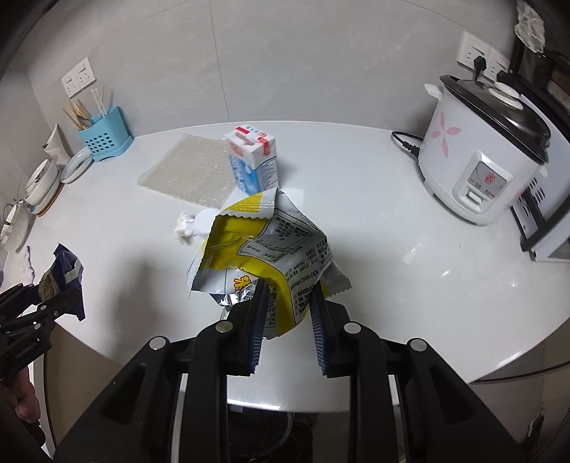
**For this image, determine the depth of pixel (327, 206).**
336 mm or so.

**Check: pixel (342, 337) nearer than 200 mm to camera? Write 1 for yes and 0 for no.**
1

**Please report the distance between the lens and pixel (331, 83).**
About 382 mm.

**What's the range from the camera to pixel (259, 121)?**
Its depth is about 476 mm.

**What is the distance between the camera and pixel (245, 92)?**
Estimated at 410 mm.

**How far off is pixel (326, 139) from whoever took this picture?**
About 432 mm from the camera.

